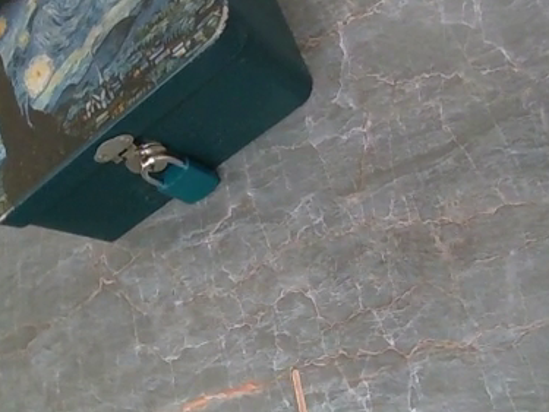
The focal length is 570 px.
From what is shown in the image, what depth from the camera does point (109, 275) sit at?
36.3 cm

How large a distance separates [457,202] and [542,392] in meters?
0.087

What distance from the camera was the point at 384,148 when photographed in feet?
0.898

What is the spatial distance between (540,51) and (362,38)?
90mm

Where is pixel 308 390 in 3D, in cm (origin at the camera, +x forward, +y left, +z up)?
(26.6, -1.6, -8.8)

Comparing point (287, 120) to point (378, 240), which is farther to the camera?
point (287, 120)

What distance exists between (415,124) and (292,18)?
0.104 m

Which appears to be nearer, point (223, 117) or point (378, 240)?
point (378, 240)

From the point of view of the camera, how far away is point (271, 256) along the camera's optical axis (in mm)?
296

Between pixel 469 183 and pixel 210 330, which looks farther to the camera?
pixel 210 330

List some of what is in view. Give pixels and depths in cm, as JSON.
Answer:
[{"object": "padlock", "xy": [180, 176], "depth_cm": 31.1}, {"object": "starry-night printed box", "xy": [97, 41], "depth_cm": 29.1}]

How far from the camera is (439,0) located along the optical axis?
10.83 inches

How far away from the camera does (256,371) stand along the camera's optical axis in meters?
0.285

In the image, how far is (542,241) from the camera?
0.222 metres

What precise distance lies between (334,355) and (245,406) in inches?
2.26

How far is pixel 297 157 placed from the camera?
11.86 inches

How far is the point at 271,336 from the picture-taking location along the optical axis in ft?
0.935

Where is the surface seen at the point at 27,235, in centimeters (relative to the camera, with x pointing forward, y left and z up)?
(42.0, 17.3, -2.2)
